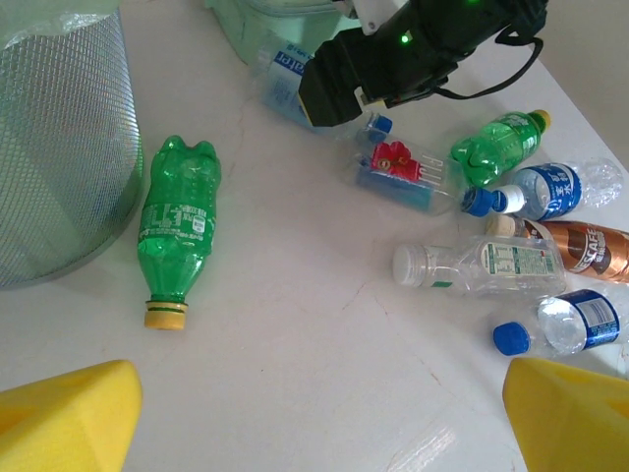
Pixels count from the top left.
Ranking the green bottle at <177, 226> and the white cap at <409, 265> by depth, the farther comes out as the white cap.
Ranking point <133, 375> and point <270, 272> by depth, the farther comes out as point <270, 272>.
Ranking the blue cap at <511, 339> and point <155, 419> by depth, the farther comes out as the blue cap at <511, 339>.
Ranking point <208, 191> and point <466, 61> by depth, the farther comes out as point <466, 61>.
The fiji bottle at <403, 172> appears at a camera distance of 38 cm.
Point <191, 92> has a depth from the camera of 42 cm.
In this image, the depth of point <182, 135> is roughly 40 cm.
